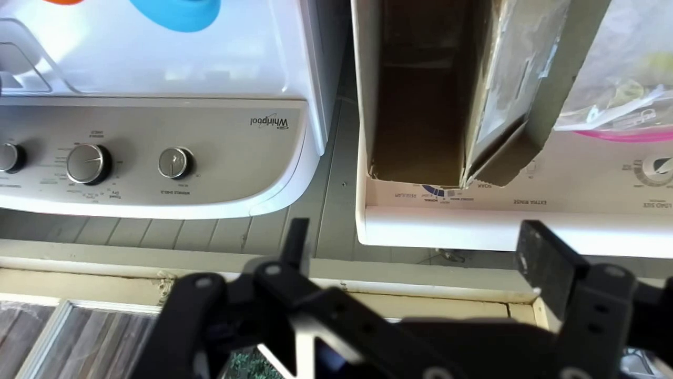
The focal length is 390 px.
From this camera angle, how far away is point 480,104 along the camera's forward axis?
33.2 centimetres

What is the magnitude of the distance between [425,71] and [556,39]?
0.683ft

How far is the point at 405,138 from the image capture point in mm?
458

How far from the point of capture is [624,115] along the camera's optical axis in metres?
0.42

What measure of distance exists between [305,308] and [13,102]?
0.85m

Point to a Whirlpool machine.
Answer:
[210, 137]

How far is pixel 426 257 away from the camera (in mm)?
804

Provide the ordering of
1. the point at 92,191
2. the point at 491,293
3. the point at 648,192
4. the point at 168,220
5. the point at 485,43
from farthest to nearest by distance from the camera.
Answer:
the point at 168,220 > the point at 491,293 > the point at 92,191 > the point at 648,192 > the point at 485,43

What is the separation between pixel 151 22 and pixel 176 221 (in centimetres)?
50.7

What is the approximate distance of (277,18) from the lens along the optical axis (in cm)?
53.0

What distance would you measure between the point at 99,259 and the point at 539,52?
34.72 inches

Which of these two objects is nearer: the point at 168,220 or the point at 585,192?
the point at 585,192

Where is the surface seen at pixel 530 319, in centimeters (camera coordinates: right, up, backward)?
(35.1, -23.6, -71.1)

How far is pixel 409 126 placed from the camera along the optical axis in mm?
470

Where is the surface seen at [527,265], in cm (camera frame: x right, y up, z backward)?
(7.4, -2.9, -15.2)

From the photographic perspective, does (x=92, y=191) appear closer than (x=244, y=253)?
Yes

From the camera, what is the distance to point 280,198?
63.1cm

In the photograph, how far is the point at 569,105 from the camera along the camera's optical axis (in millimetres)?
436
